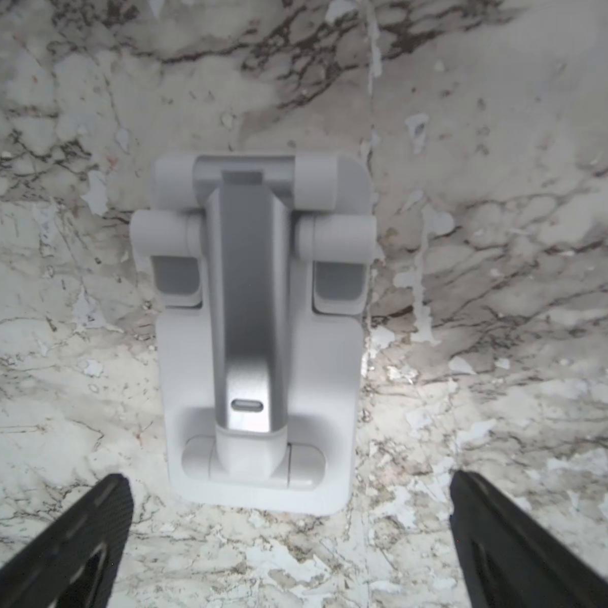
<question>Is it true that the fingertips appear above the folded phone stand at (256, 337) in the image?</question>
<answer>no</answer>
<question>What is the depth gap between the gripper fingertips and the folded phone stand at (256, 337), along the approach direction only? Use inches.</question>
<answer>0.6 inches</answer>
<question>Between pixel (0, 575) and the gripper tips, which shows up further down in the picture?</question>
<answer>pixel (0, 575)</answer>
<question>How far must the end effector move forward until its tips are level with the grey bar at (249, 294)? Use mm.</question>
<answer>17 millimeters</answer>
